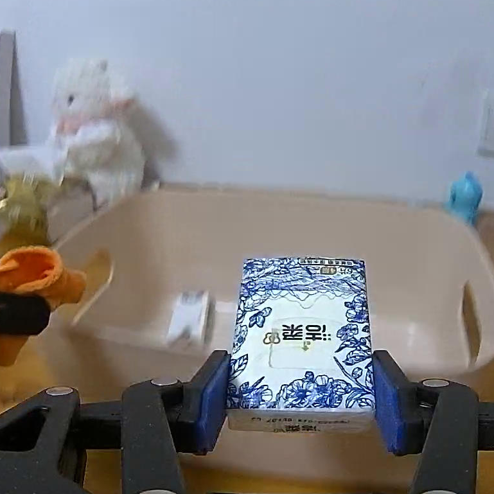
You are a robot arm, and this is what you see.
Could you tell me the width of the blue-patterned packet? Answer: 4.1 cm.
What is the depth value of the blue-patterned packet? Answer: 13.8 cm.
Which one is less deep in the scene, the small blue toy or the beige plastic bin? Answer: The beige plastic bin.
